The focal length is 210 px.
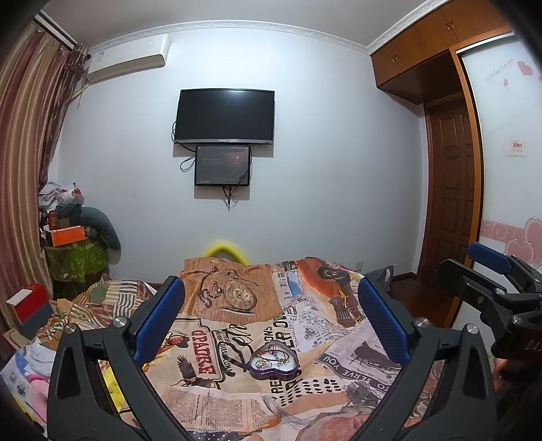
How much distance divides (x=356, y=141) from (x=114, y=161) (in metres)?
2.09

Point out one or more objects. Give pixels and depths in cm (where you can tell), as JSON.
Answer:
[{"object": "heart-shaped jewelry tin", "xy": [274, 365], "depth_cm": 35.5}, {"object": "patterned bedspread", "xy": [237, 400]}]

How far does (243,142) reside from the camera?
4.705 ft

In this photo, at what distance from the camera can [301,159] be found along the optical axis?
5.215ft

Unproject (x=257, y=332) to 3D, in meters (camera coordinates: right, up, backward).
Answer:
(-0.038, -0.319, -0.521)

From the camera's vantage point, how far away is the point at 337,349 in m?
0.38

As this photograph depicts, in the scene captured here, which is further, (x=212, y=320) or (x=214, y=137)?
(x=214, y=137)

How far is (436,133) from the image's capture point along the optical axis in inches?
61.04

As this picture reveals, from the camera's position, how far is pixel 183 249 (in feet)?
4.96

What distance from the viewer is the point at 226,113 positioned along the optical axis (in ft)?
4.48

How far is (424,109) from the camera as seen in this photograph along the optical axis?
1.63 m

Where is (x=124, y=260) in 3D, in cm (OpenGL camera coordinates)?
(-125.7, -36.0, -142.2)

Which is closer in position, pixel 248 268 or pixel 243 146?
pixel 248 268

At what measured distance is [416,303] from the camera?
1.52m

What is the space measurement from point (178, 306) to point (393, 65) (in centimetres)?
221.3

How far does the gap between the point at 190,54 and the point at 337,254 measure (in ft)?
7.29

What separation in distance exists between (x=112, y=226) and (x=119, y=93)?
116.9cm

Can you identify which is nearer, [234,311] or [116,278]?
[234,311]
